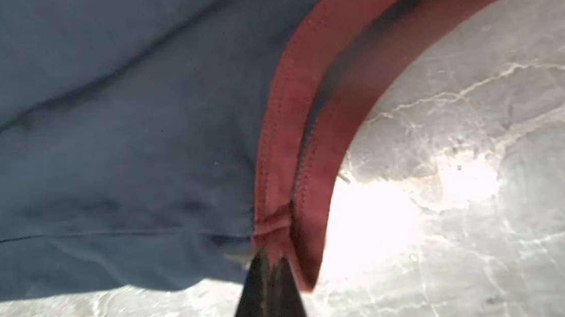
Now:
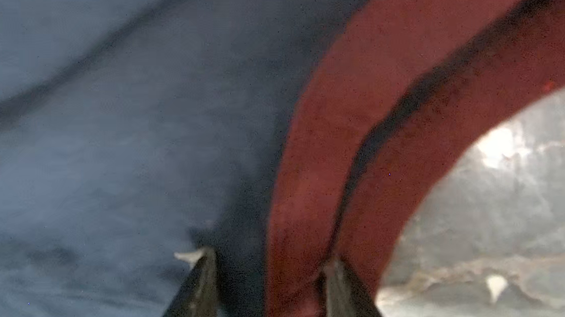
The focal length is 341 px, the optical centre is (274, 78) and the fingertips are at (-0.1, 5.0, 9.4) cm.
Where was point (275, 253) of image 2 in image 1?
[259, 185]
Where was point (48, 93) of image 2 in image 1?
[109, 82]
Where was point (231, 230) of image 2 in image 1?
[230, 168]
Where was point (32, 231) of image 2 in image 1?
[83, 190]
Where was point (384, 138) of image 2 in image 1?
[325, 100]
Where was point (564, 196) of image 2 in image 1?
[433, 133]
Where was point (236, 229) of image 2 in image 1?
[234, 168]
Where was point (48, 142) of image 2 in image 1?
[104, 119]
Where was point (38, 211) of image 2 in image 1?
[90, 173]
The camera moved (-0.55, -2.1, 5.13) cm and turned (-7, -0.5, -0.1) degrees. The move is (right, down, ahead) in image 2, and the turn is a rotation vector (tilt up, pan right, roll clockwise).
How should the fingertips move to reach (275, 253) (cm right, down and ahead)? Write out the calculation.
Same point in image 1: (259, 185)
Lens distortion: small
Without the rotation = (259, 185) rotated by (7, 0.5, 0.1) degrees = (262, 141)
Parallax in y = 141 − 253 = -112 px
Pixels from centre = 141 − 78 = 63 px
Depth = (focal length × move down − pixels from centre × move ahead) / parallax = (341 × (-2.1) − 63 × 5.13) / (-112) = (-716.1 − 323.19) / (-112) = -1039.29 / (-112) = 9.3 cm
Right of the camera ≈ 0.0 cm
Down from the camera ≈ 4.5 cm
Offset = (right, down, depth) − fingertips = (0.0, 4.5, 9.3) − (-0.1, 5.0, 9.4) = (0.1, -0.5, -0.1) cm
Would the fingertips close on that exact spot? yes
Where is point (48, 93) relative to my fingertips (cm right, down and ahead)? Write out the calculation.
Same point in image 1: (109, 82)
Lens distortion: small
Without the rotation = (109, 82) rotated by (7, 0.5, 0.1) degrees = (112, 40)
Parallax in x = 112 − 48 = 64 px
Pixels from centre = 112 − 274 = -162 px
Depth = (focal length × move right − pixels from centre × move ahead) / parallax = (341 × (-0.55) − (-162) × 5.13) / 64 = (-187.55 − (-831.06)) / 64 = 643.51 / 64 = 10.1 cm
Right of the camera = (x − centre x) × depth / focal length = (48 − 274) × 10.1 / 341 = -6.7 cm
Down from the camera = (y − centre y) × depth / focal length = (93 − 78) × 10.1 / 341 = 0.4 cm
Offset = (right, down, depth) − fingertips = (-6.7, 0.4, 10.1) − (-0.1, 5.0, 9.4) = (-6.6, -4.6, 0.7) cm
Would the fingertips close on that exact spot? no
